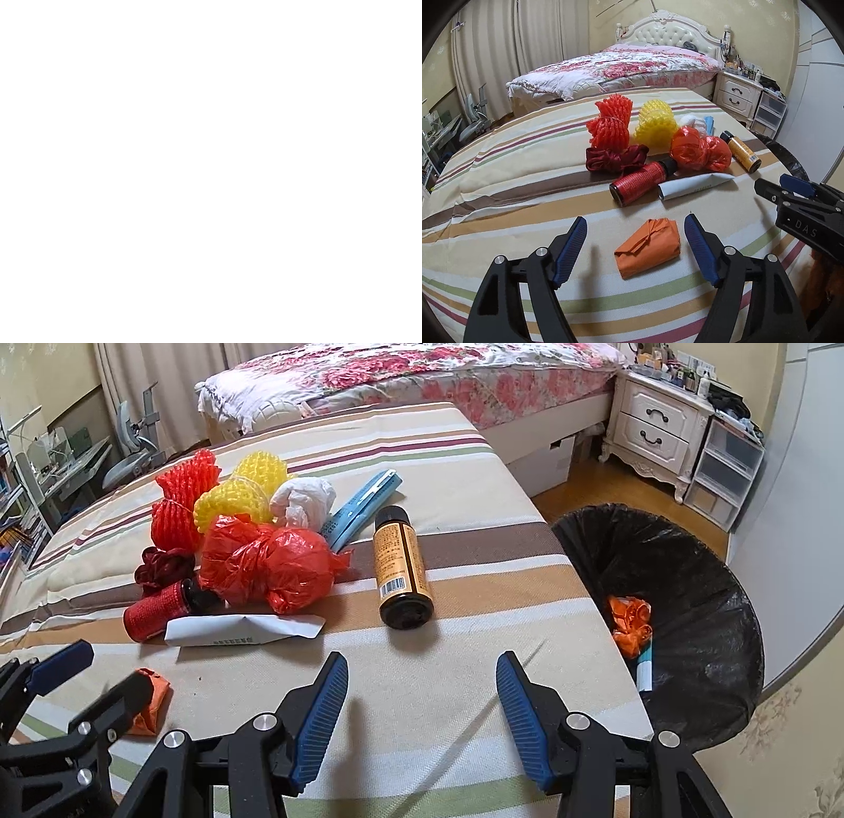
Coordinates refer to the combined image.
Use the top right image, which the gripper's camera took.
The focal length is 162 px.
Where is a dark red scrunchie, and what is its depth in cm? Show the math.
Pixel: (614, 159)
Edge pixels: (586, 161), (646, 158)
Apparent size = √((646 − 586)² + (161 − 158)²) = 60 px
Actual size ≈ 6.5 cm
Depth = focal length × actual size / apparent size = 162 × 6.5 / 60 = 17.6 cm
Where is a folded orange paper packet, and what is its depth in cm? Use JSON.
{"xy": [649, 249], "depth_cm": 10.7}
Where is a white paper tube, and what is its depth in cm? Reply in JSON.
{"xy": [691, 185], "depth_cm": 15.0}
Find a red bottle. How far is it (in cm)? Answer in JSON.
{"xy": [641, 179], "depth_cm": 14.5}
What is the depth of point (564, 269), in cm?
6.8
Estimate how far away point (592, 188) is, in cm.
16.5
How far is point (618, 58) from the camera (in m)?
0.903
